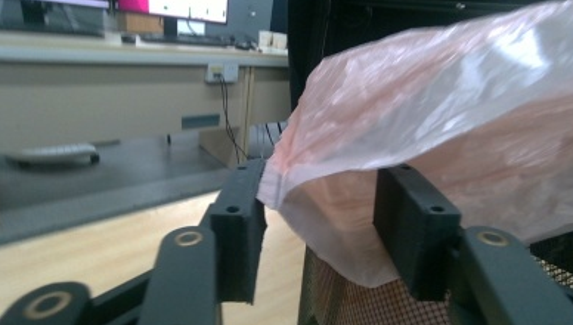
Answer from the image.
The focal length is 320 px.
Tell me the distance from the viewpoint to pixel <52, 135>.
I'd say 131 cm.
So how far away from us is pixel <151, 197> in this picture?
I'd estimate 167 cm.
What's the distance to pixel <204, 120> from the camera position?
Around 171 cm.
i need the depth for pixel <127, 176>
Close to 183 cm.
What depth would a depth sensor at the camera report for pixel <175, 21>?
184 cm, roughly.
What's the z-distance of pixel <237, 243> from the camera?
About 8 cm from the camera.
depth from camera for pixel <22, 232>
131 cm from the camera.
